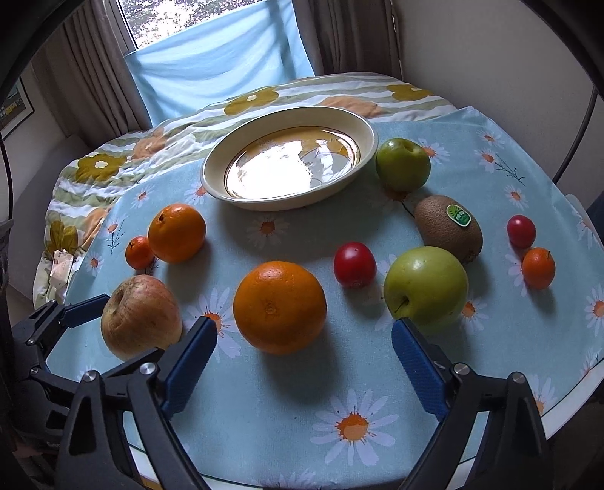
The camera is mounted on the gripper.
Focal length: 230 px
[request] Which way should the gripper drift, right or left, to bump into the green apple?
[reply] Right
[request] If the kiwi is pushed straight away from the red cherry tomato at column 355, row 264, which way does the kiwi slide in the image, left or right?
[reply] Right
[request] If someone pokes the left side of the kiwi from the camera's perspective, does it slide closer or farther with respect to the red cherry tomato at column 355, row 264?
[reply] Farther
